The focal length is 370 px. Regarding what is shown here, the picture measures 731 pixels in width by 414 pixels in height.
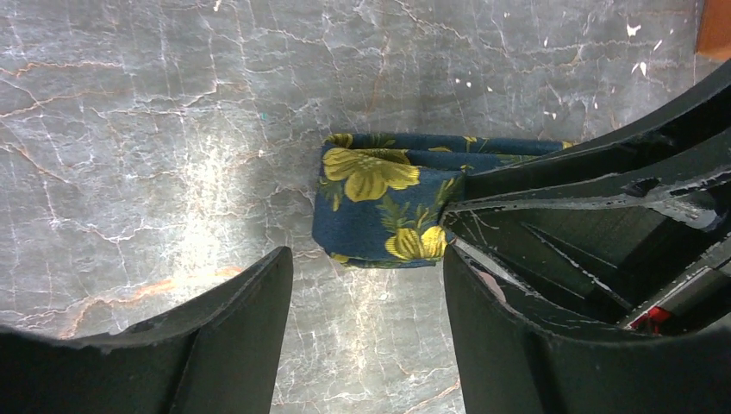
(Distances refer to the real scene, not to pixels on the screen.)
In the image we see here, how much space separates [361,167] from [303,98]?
6.1cm

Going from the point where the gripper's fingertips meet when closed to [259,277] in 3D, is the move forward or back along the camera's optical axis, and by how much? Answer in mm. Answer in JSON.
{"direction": "back", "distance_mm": 42}

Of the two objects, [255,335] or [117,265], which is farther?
[117,265]

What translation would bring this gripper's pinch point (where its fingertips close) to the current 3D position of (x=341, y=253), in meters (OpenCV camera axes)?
(-0.011, 0.001, 0.014)

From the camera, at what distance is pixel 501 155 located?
21.4cm

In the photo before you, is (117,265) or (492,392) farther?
(117,265)

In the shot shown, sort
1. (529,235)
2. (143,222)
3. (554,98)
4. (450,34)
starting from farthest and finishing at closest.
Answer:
(554,98), (450,34), (143,222), (529,235)

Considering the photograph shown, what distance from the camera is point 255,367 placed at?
10.0cm

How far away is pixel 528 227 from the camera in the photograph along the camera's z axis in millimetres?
148

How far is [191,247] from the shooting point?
0.190 meters

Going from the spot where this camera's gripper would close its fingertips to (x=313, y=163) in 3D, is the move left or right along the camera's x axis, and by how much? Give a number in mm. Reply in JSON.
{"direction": "left", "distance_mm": 29}

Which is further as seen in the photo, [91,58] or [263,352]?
[91,58]

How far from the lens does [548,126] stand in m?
0.229

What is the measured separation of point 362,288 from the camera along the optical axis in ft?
0.709

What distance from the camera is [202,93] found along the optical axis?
0.592 ft

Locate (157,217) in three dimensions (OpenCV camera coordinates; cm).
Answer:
(-10.6, 0.5, 18.4)

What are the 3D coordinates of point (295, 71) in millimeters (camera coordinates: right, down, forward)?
(-39, -70, 189)

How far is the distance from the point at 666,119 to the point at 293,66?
16.1cm

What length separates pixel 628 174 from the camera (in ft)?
0.404

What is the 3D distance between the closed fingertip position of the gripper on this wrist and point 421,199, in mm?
33

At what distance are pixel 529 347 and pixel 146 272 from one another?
0.186 metres

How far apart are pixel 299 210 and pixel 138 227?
7.9 cm

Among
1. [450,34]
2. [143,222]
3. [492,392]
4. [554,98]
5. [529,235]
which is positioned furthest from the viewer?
[554,98]

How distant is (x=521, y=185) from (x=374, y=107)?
3.41 inches

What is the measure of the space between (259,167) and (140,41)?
0.256ft

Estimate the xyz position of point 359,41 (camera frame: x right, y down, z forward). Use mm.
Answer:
(-6, -87, 194)

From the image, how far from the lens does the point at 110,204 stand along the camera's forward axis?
0.178 m
